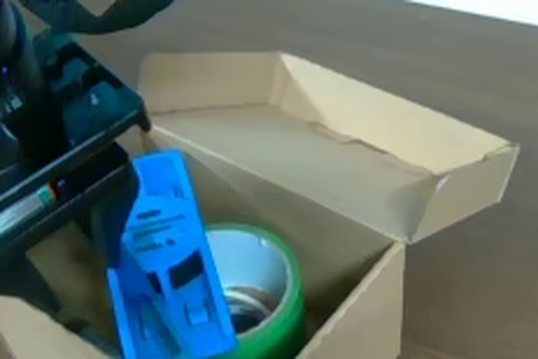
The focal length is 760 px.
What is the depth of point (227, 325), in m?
0.368
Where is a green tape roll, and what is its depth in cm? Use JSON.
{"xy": [257, 266], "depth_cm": 43.0}
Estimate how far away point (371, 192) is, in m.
0.446
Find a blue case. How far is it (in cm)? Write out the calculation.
Pixel: (164, 264)
Edge pixels: (110, 276), (209, 248)
Size in pixels = sqrt((209 - 110)^2 + (276 - 248)^2) = 103 px
Real size: about 5.0 cm
Distance = focal length * real size / size in pixels = 760 * 5.0 / 103 = 36.9 cm
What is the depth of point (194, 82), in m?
0.505
